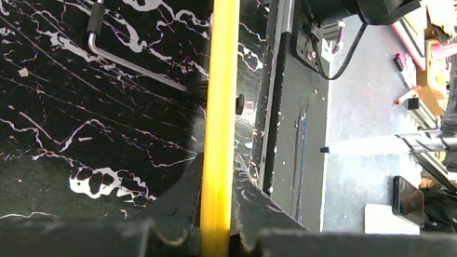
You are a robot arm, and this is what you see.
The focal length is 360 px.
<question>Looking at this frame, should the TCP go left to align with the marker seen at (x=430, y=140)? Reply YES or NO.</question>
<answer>NO</answer>
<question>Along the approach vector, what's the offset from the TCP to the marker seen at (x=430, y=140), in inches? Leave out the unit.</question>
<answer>0.6</answer>
